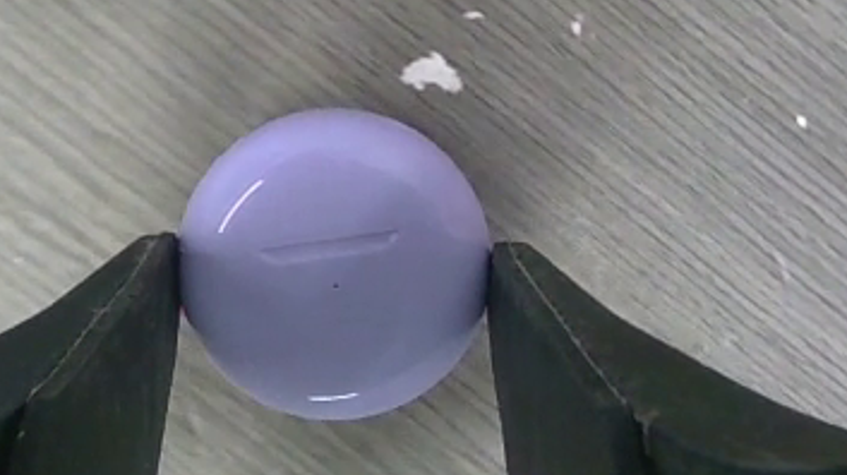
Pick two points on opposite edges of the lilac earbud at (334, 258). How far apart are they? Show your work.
True span ≈ 4.7 cm
Endpoints: (334, 111), (334, 418)
Span in the image = 418 − 111 = 307 px
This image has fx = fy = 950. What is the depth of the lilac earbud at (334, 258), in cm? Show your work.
Distance = focal length × true span / span in the image = 950 × 4.7 / 307 = 14.5 cm
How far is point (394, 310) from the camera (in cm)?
13.9
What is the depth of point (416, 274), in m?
0.14
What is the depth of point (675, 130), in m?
0.17
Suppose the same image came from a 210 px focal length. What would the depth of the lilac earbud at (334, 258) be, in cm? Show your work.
Distance = focal length × true span / span in the image = 210 × 4.7 / 307 = 3.2 cm
